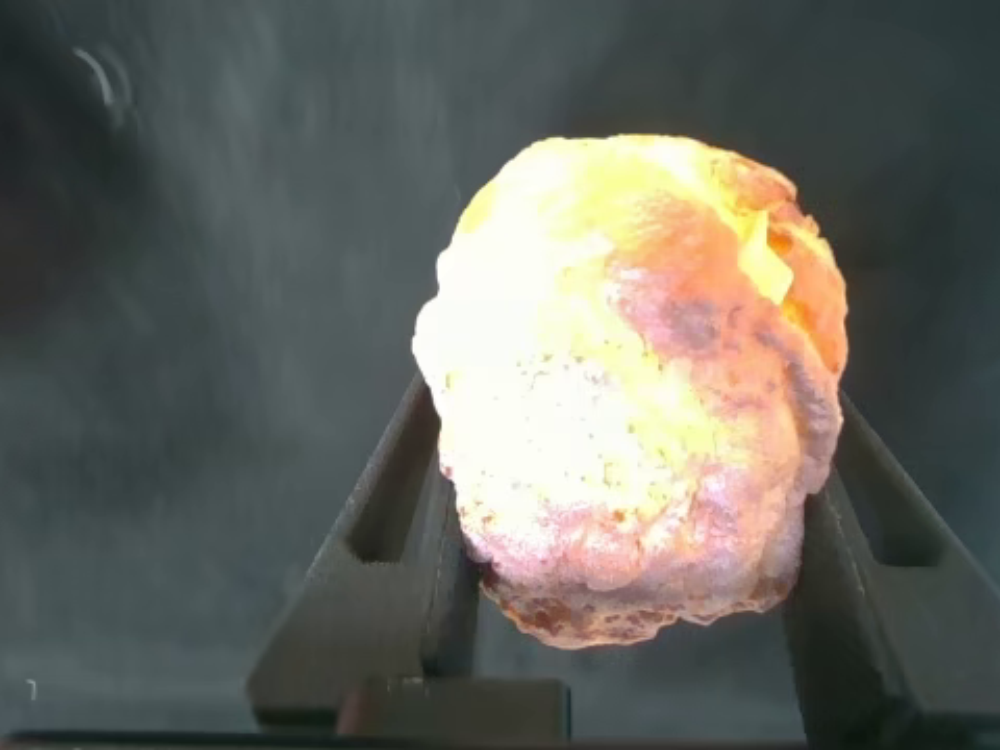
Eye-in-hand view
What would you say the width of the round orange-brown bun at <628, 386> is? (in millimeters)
roughly 50 millimeters

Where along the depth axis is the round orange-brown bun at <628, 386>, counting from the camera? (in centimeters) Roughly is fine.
roughly 8 centimeters

